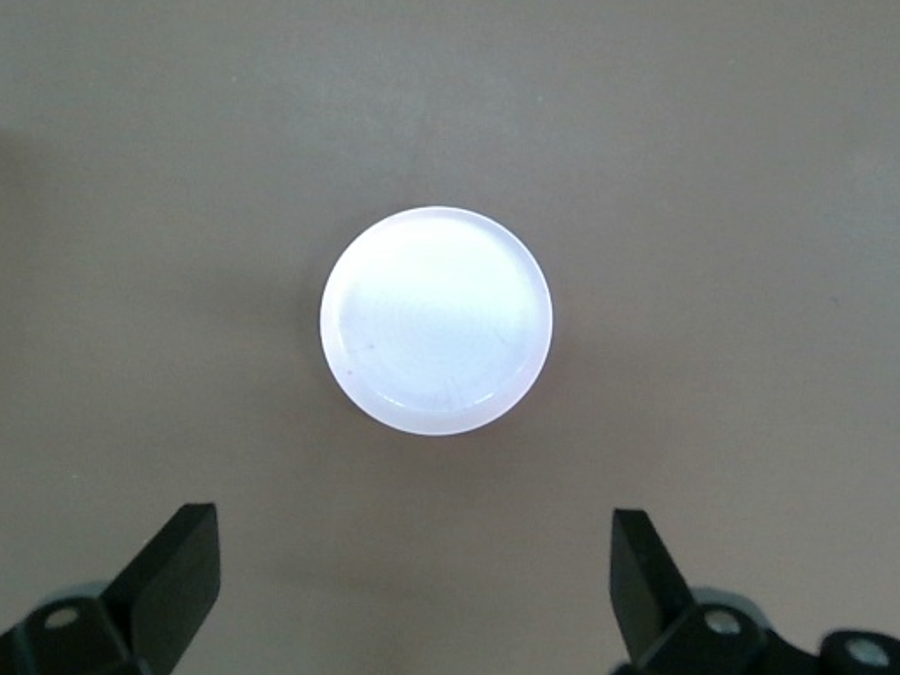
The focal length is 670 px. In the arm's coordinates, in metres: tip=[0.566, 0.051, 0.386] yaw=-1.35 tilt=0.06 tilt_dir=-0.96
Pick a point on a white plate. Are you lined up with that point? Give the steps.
White plate: pixel (435, 300)
Spot straight below the gripper: (420, 311)
Offset right in the picture ≈ 0.012 m
Offset up in the picture ≈ 0.010 m
Picture right, in the arm's axes = (cos(yaw), sin(yaw)) = (cos(-1.35), sin(-1.35)) = (0.219, -0.976)
Picture up, in the arm's axes = (-sin(yaw), cos(yaw)) = (0.976, 0.219)
Move = offset right × picture right + offset up × picture up = 0.012 × (0.219, -0.976) + 0.010 × (0.976, 0.219) = (0.012, -0.010) m
New position = tip + move = (0.566, 0.051) + (0.012, -0.010) = (0.578, 0.041) m
Length of the move = √(0.012² + (-0.010)²) = 0.016 m
Lined up (within 0.02 m)? 0.016 < 0.02, so yes
